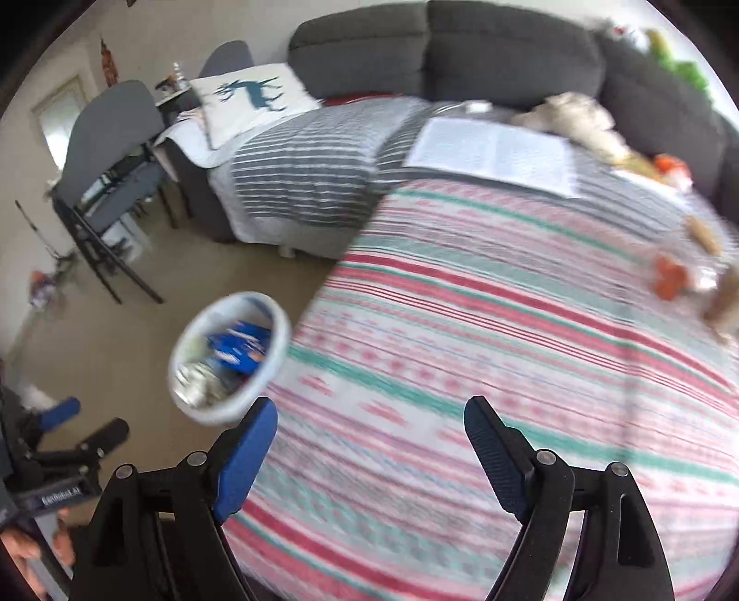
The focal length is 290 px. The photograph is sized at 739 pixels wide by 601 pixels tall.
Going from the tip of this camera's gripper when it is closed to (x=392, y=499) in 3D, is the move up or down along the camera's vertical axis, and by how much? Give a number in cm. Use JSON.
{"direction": "down", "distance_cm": 10.1}

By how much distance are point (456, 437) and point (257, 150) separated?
72.8cm

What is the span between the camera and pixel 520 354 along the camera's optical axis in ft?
0.83

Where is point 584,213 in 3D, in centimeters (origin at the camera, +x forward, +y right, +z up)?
(34.6, 35.1, 18.3)

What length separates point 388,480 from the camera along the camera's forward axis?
205 millimetres

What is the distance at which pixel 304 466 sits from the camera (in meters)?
0.22

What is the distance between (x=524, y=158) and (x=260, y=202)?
632mm

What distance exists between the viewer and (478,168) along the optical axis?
39.2cm

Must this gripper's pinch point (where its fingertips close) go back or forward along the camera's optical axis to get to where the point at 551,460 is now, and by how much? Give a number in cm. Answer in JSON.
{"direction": "back", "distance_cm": 6.3}

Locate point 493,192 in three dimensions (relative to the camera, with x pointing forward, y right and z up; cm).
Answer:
(39.0, 19.5, 21.2)

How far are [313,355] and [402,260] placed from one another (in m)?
0.16

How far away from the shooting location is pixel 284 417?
0.809ft

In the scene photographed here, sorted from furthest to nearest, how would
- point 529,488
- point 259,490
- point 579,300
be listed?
point 579,300, point 259,490, point 529,488

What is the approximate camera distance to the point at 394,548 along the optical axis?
17.0cm

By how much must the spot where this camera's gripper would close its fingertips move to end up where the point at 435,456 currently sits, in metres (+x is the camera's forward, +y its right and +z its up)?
(0.082, 0.051, -0.071)

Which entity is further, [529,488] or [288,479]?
[288,479]

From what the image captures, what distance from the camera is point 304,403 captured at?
0.829 feet

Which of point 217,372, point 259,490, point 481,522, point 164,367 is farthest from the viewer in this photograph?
point 164,367

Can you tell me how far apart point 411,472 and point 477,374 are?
10.6 centimetres

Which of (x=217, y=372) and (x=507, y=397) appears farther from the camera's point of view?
(x=217, y=372)

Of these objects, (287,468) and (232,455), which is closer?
(232,455)

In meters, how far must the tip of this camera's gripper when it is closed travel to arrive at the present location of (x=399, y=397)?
0.12

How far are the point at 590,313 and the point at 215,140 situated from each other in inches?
37.80

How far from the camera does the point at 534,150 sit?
384mm

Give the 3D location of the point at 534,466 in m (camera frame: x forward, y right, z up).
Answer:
(0.066, 0.048, -0.041)

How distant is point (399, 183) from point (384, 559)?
529 mm

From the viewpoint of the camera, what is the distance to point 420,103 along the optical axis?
688mm
